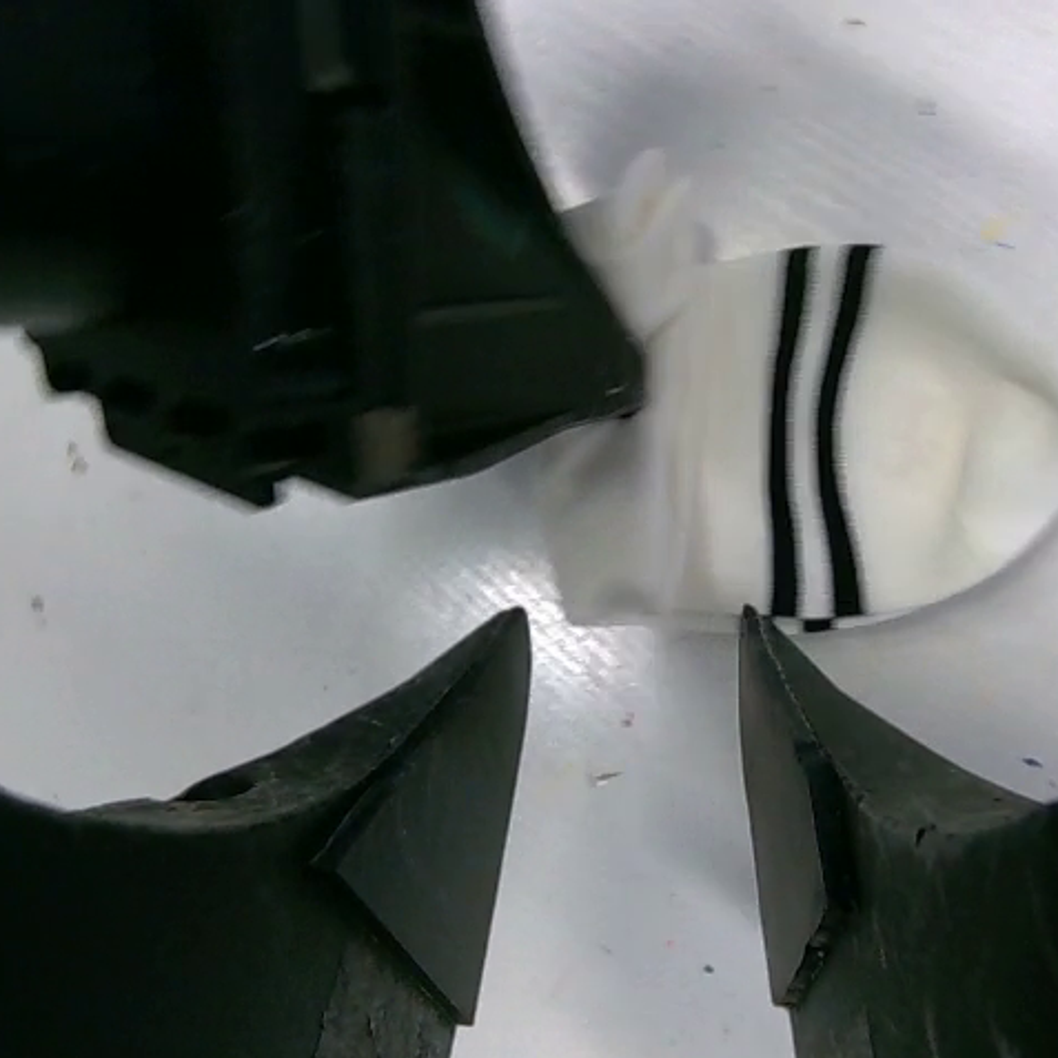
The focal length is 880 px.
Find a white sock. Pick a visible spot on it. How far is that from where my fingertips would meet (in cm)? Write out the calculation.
Where the fingertips would meet: at (630, 636), depth ≈ 14.9 cm
White sock: at (852, 442), depth ≈ 19.0 cm
Ahead = object depth - fingertip depth = 19.0 - 14.9 = 4.1 cm
Right of the fingertips ≈ 4.7 cm
Down from the fingertips ≈ -3.7 cm
Straight-line distance = sqrt(ahead^2 + right^2 + down^2) = sqrt(4.1^2 + 4.7^2 + (-3.7)^2) = 7.3 cm
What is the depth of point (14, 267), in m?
0.090
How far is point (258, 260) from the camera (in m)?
0.093
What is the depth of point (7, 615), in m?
0.234
